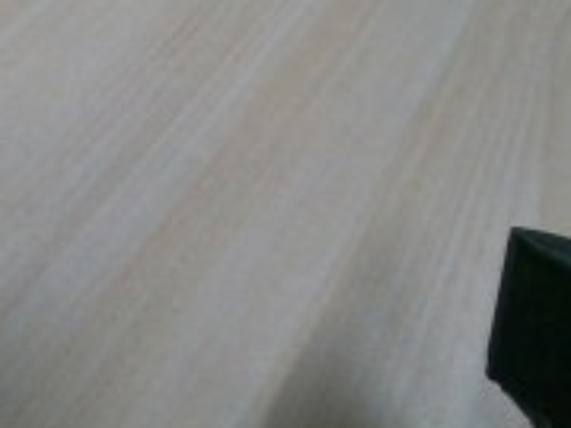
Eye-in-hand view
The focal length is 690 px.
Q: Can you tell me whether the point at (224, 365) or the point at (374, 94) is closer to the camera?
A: point at (224, 365)
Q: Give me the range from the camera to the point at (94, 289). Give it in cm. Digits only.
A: 11.6
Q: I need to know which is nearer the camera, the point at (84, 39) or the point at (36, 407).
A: point at (36, 407)
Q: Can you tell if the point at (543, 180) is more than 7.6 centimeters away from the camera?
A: yes
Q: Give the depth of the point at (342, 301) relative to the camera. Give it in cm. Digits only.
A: 12.9
